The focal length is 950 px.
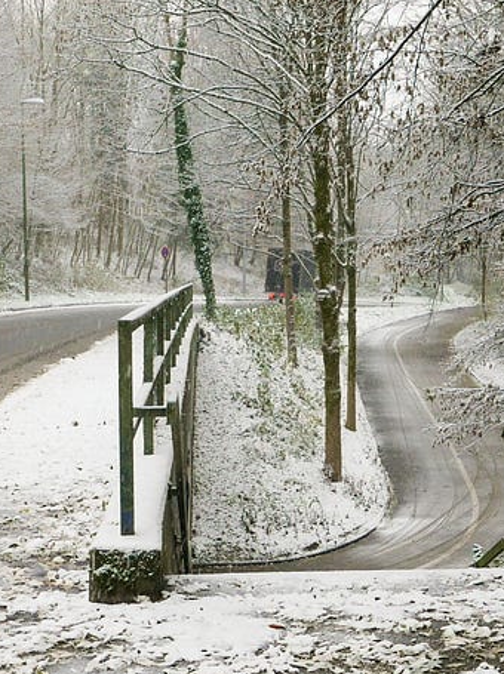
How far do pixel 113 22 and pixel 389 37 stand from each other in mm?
10896

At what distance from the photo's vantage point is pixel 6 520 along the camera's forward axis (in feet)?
22.6

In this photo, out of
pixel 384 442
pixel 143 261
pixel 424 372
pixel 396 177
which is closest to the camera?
pixel 396 177

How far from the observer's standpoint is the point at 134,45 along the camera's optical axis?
16.9m

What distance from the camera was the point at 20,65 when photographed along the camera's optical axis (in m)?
45.3

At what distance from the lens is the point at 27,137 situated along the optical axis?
140 ft

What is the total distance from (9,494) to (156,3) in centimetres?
1028

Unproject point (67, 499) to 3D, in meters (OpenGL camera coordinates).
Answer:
(-1.48, -1.31, -7.57)

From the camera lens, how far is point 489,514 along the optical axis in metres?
18.7

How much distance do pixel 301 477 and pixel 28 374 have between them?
5.21 m

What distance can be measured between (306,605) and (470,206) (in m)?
4.79

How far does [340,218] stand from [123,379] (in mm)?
17920

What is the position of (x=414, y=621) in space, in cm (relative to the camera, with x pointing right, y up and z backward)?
(83, -145, -478)

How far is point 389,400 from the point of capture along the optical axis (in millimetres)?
29847

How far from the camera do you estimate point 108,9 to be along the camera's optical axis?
55.9 feet

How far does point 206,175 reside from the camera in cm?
2920

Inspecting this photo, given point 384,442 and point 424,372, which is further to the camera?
point 424,372

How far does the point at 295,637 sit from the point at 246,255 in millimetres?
66851

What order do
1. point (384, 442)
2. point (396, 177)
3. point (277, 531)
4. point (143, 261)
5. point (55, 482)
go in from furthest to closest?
1. point (143, 261)
2. point (384, 442)
3. point (277, 531)
4. point (396, 177)
5. point (55, 482)

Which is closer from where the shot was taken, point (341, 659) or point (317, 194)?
point (341, 659)

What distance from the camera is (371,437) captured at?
81.7ft

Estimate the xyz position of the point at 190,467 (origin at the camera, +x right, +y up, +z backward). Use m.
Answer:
(-0.82, -1.74, -12.59)
